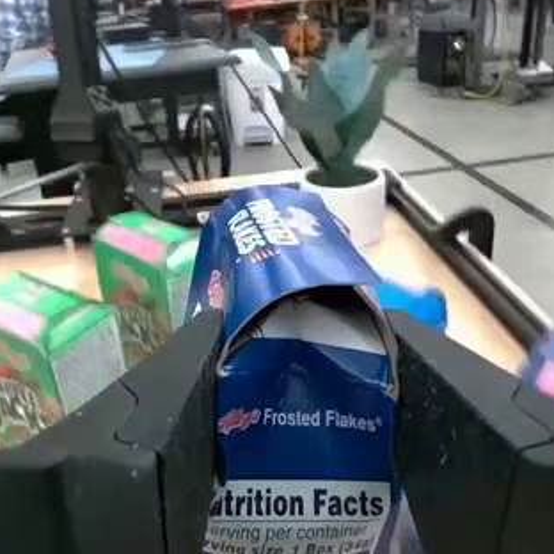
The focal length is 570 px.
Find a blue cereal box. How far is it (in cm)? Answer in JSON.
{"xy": [306, 492], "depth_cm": 8.8}
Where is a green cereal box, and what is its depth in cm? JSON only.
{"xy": [38, 334], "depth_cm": 24.1}
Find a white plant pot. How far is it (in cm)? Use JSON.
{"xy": [357, 201], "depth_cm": 63.2}
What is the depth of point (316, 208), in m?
0.115
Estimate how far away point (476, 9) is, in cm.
379.2
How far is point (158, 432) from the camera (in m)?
0.062
